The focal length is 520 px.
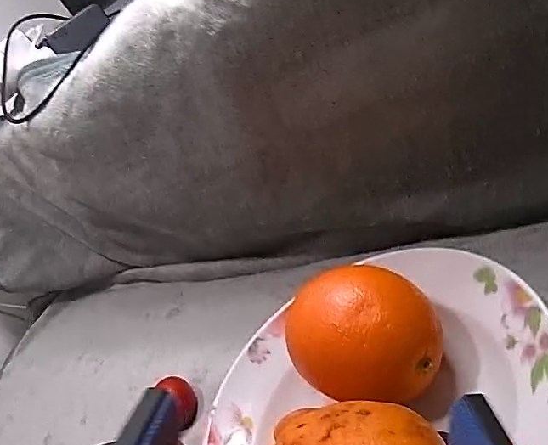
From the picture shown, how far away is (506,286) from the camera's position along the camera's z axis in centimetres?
21.7

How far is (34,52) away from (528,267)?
43.6cm

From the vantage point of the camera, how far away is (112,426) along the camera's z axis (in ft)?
1.179

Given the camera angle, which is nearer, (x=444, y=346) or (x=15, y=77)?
(x=444, y=346)

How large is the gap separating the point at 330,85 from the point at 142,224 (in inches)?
8.94

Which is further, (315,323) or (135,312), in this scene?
(135,312)

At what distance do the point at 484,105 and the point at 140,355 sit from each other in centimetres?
31.3

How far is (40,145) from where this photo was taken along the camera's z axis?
393mm

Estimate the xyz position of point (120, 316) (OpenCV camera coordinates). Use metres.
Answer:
(-0.144, 0.085, 0.466)

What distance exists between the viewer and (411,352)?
205 millimetres

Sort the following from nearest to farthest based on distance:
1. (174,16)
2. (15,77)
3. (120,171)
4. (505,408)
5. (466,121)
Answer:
1. (505,408)
2. (466,121)
3. (174,16)
4. (120,171)
5. (15,77)

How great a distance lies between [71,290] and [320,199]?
14.81 inches

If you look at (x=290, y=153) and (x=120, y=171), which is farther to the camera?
(x=120, y=171)

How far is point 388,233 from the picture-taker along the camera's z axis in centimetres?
32.3

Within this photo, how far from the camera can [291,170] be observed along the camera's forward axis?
310 mm

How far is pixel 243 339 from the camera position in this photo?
1.123 ft

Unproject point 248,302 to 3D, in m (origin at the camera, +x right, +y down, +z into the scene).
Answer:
(-0.018, 0.057, 0.368)

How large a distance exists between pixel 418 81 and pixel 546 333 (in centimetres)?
13.3

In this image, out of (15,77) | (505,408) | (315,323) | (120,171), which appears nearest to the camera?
(505,408)

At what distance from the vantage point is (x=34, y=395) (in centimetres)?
46.2

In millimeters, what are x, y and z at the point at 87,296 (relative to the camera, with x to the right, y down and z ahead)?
(-205, 78, 543)

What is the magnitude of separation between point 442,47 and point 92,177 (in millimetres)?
277

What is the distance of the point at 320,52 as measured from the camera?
25.1 centimetres
